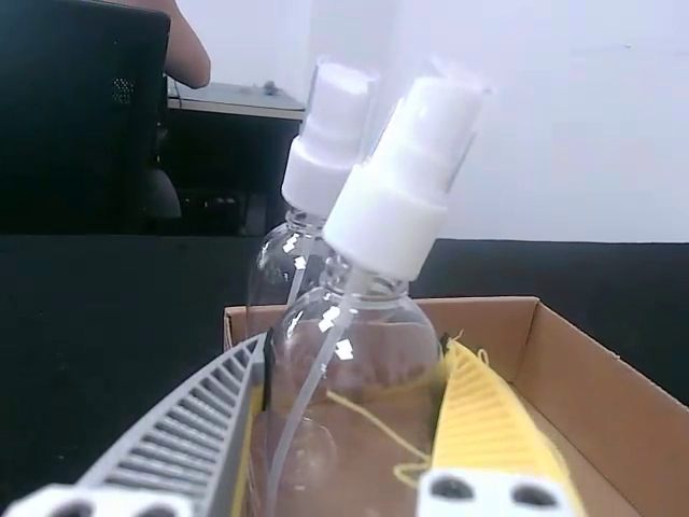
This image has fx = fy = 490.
Tell me how much more distant the spot at column 87, row 285 is than the spot at column 384, row 445. Use cm. Digits only. 23.4
closer to camera: the spot at column 425, row 494 or the spot at column 684, row 72? spot at column 425, row 494
How far is the spot at column 307, row 435 from where the picture was taken? Use cm. Digits only. 11.4
How far is the spot at column 128, row 301 from where the picture was taken? Use cm. Digits only. 33.3
How far does the camera sit from the spot at column 24, row 219? Use cm. Digits only. 60.3
I need the actual distance from the spot at column 425, row 494 to the spot at column 87, row 285, not the on-screen one. Use cm. Digits only. 33.0
How much distance lies between the spot at column 684, row 72 and the spot at column 24, row 219, point to point? Use cm. Digits only. 91.6
Say how far the spot at column 384, row 445 is from the spot at column 307, row 435. Use cm. Digits only. 1.8
